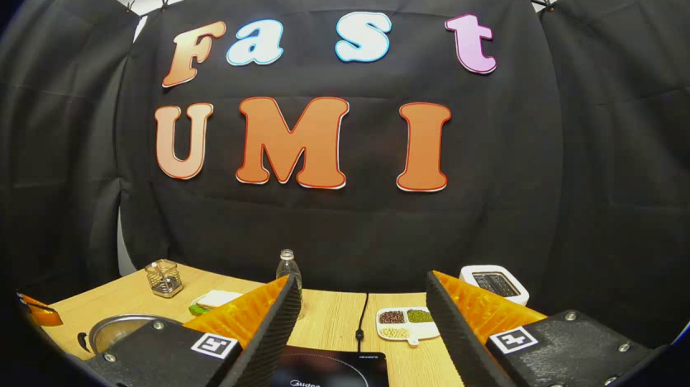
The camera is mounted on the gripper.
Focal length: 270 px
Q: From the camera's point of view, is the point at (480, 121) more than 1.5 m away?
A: no
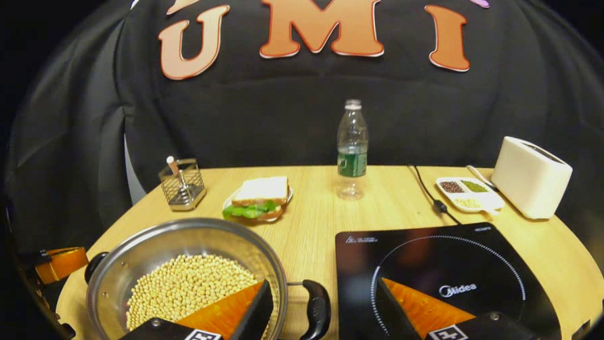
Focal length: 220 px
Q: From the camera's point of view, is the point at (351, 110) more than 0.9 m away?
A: no
